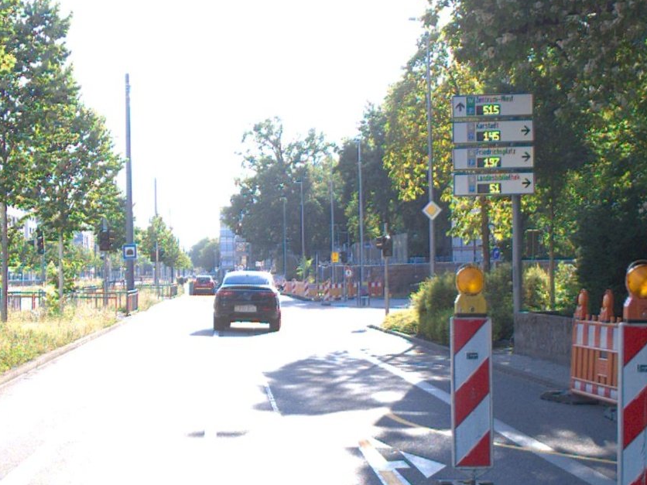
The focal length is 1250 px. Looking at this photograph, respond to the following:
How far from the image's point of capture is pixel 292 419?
14.0 meters

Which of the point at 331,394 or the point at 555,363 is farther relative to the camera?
the point at 555,363

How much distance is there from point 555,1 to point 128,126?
33367 mm

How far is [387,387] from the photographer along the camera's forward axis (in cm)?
1825

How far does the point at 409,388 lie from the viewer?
18191 millimetres

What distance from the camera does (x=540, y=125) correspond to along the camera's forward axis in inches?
1211

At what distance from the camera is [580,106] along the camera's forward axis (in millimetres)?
27649

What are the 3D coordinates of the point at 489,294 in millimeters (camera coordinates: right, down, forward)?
(3916, 1188, 30404)

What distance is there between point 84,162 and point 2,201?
9.97 metres

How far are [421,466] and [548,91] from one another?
2196 centimetres

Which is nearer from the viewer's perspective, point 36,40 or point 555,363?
point 555,363

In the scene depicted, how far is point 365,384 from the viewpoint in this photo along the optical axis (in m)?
19.0

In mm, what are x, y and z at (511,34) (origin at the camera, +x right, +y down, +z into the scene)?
(3352, -3571, 23182)

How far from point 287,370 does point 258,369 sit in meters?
0.58

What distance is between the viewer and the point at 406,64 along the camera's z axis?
131 feet

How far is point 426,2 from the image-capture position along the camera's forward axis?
2348cm

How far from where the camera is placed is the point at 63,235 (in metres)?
36.3

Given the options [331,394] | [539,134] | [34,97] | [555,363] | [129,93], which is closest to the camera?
[331,394]

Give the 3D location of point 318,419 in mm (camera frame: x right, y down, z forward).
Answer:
(-65, 1890, 14036)

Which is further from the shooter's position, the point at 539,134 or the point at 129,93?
the point at 129,93

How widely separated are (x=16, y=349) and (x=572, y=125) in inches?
678

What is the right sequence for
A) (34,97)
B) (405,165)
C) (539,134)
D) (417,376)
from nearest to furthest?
(417,376), (34,97), (539,134), (405,165)

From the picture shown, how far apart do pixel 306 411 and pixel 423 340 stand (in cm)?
1641
